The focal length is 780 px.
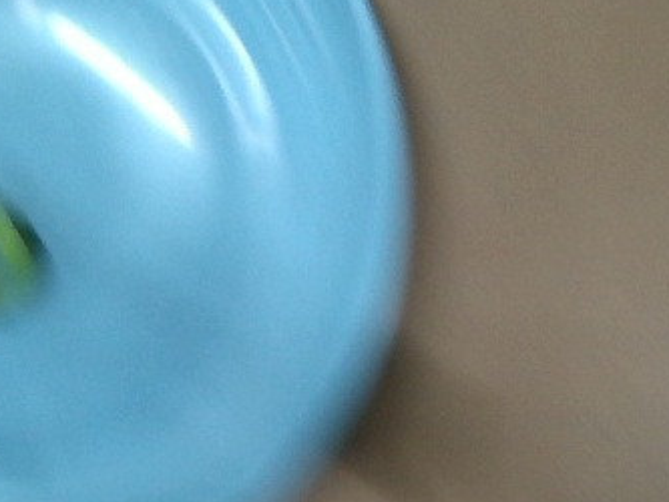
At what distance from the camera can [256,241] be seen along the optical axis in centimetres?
18.6

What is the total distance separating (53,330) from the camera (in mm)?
196

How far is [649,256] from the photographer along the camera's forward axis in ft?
0.618

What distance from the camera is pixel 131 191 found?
0.194m

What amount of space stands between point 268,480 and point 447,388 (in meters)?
0.051

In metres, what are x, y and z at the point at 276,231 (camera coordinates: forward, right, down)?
(0.184, -0.013, -0.004)

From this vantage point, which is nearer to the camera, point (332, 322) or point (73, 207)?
point (332, 322)

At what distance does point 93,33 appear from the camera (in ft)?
0.648

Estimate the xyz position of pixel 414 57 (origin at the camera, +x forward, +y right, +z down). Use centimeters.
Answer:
(19.4, 2.0, -4.6)

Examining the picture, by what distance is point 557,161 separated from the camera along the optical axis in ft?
0.626

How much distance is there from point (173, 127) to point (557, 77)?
0.093 m

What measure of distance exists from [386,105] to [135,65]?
0.066 m

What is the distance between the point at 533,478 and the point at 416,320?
50mm

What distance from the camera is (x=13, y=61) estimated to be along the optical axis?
0.648 ft

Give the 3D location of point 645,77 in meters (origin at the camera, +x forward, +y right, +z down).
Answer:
(0.189, 0.075, -0.041)

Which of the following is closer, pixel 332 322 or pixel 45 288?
pixel 332 322

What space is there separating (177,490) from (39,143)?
9.1cm

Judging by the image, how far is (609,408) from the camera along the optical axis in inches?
7.47

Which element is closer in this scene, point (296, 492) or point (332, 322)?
point (332, 322)

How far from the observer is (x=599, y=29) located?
0.190m

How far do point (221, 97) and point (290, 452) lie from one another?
8.5 centimetres
